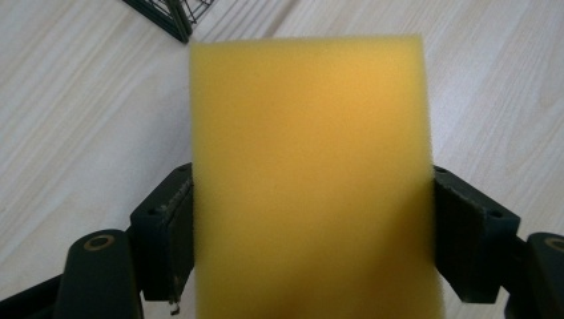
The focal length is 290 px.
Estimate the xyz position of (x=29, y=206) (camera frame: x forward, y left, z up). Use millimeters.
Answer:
(146, 129, -24)

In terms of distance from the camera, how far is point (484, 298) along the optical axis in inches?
2.78

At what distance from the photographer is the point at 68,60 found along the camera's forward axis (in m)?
0.152

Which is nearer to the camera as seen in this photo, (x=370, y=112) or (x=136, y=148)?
(x=370, y=112)

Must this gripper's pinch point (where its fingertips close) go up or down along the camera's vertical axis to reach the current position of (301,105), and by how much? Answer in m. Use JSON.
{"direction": "up", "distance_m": 0.022}

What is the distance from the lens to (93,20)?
15.5 cm

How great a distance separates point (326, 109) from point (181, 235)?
0.051 meters

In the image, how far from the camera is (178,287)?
0.071m

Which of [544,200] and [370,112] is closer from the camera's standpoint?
[370,112]

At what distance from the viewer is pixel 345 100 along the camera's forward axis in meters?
0.080

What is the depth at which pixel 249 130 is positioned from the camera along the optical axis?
7.9 centimetres

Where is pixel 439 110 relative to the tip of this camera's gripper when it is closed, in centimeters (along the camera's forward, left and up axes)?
(4.7, -7.9, 3.5)

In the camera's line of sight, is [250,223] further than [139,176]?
No

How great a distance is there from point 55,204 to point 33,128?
41mm

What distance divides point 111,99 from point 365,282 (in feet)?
0.493

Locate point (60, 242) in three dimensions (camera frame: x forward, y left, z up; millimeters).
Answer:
(146, 113, -42)

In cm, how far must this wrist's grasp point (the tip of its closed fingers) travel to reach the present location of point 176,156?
7.6

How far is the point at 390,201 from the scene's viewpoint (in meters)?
0.080

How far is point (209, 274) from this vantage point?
0.080m

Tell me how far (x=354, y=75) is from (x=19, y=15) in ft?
0.602

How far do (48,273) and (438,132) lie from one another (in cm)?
21.8

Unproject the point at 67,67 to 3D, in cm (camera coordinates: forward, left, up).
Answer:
(15.2, 11.4, 4.9)

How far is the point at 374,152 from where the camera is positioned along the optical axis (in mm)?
79

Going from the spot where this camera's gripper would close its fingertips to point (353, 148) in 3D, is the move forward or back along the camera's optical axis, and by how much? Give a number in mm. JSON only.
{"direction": "back", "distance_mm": 34}
